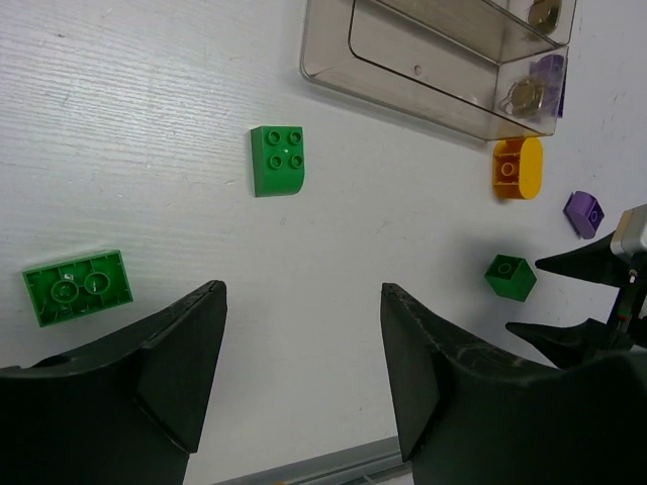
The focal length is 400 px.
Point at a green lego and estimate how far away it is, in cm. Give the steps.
Position in the image: (277, 146)
Endpoints: (276, 126), (280, 194)
Size in pixels = √((280 - 276)² + (194 - 126)²) = 68 px
Real size ≈ 4.7 cm
Depth = focal length · real size / size in pixels = 400 · 4.7 / 68 = 27.6 cm
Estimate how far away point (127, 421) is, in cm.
7.5
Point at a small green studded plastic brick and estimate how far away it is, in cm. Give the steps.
Position in the image: (68, 290)
Endpoints: (70, 260), (85, 314)
Size in pixels = √((85 - 70)² + (314 - 260)²) = 56 px
Real size ≈ 3.2 cm
Depth = focal length · real size / size in pixels = 400 · 3.2 / 56 = 22.9 cm
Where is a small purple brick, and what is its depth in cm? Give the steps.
Position in the image: (582, 209)
Endpoints: (576, 230), (592, 196)
Size in pixels = √((592 - 576)² + (230 - 196)²) = 38 px
Real size ≈ 4.5 cm
Depth = focal length · real size / size in pixels = 400 · 4.5 / 38 = 47.4 cm
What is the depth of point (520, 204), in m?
0.45
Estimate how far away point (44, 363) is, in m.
0.07
